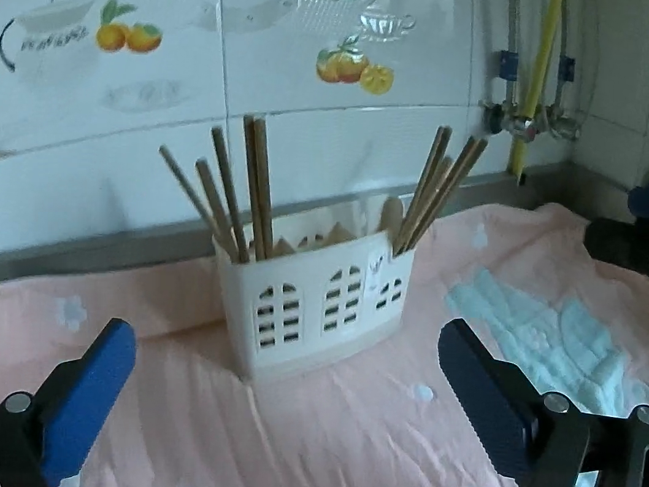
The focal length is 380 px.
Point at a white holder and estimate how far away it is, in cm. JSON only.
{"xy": [302, 311], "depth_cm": 32.1}
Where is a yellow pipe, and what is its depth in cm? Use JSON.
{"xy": [554, 22], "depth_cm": 38.5}
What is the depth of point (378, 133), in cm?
44.3
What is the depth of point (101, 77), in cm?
32.0
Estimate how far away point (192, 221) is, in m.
0.412
